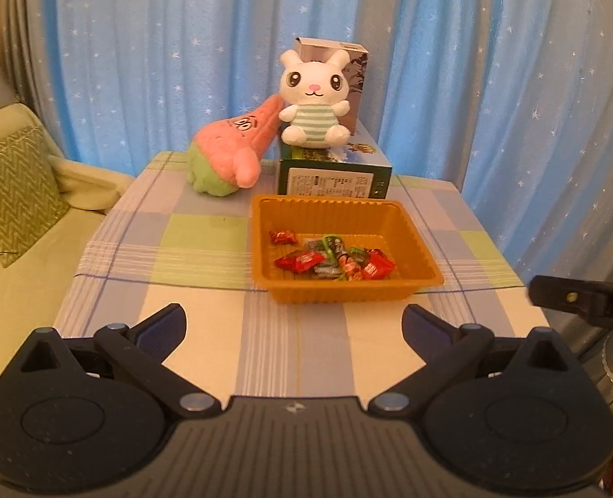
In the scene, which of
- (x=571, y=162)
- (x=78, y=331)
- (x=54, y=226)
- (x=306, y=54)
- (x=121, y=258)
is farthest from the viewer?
(x=54, y=226)

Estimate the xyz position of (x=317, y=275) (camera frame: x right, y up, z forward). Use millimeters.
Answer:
(17, -41, 512)

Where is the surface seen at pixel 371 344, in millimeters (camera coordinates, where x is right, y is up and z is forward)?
(92, -135, 447)

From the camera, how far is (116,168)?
1.173 meters

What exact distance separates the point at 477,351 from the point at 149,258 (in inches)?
20.72

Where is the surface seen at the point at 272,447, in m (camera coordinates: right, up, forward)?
(-0.006, -0.035, 0.050)

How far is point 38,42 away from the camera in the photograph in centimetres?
77.5

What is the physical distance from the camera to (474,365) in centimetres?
7.8

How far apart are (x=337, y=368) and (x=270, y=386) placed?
9.0 cm

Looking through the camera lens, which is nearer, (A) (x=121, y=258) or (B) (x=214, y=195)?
(A) (x=121, y=258)

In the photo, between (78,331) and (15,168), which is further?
(15,168)

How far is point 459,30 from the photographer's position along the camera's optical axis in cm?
63.1

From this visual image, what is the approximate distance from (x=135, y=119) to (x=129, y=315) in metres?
0.879

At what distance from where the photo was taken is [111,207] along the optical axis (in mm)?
1049

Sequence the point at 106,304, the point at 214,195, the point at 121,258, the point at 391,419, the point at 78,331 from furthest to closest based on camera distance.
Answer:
the point at 214,195, the point at 121,258, the point at 106,304, the point at 78,331, the point at 391,419

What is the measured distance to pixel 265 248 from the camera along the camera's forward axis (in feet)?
1.709

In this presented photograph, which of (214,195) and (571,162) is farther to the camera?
(571,162)

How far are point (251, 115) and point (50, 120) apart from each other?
1.058 m

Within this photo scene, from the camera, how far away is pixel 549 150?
72.3cm

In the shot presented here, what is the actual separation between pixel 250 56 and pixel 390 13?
41.0 cm

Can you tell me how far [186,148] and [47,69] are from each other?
746 millimetres

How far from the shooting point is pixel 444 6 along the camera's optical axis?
0.627 metres

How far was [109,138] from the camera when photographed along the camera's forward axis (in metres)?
1.084
